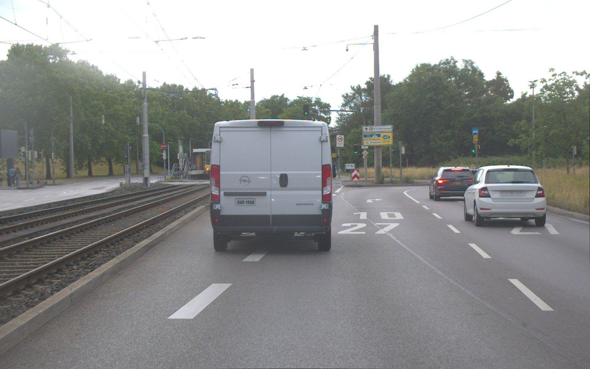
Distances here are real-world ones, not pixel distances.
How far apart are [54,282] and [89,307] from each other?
1.41m

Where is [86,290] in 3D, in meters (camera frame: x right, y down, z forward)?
(-2.24, 1.18, 11.41)

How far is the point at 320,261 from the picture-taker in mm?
15030

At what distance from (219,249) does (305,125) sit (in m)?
2.44

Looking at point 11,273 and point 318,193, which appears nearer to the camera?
point 11,273

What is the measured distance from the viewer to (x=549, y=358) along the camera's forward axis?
307 inches

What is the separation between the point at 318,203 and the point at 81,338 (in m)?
8.32

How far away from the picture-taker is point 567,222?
23700 mm

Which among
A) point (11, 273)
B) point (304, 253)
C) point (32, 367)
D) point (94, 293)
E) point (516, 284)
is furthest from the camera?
point (304, 253)

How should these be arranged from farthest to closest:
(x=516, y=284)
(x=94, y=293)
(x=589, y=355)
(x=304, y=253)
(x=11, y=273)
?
(x=304, y=253) > (x=11, y=273) > (x=516, y=284) > (x=94, y=293) > (x=589, y=355)

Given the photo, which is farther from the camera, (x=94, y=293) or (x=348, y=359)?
(x=94, y=293)

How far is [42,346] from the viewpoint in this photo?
827 cm

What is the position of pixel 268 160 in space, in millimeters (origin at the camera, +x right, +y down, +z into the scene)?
(-389, -316, 16623)

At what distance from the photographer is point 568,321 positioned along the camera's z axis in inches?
381

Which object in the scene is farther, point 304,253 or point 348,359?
point 304,253

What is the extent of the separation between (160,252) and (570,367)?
9904 millimetres

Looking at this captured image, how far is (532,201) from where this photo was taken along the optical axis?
78.3 feet

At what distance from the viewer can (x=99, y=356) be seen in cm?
786

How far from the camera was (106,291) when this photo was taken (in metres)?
11.8

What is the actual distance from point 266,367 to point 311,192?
924 cm

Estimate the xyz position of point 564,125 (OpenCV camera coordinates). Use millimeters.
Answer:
(12573, -2529, 48865)

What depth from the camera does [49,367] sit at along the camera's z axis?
749 cm

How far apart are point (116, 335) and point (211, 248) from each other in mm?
8448
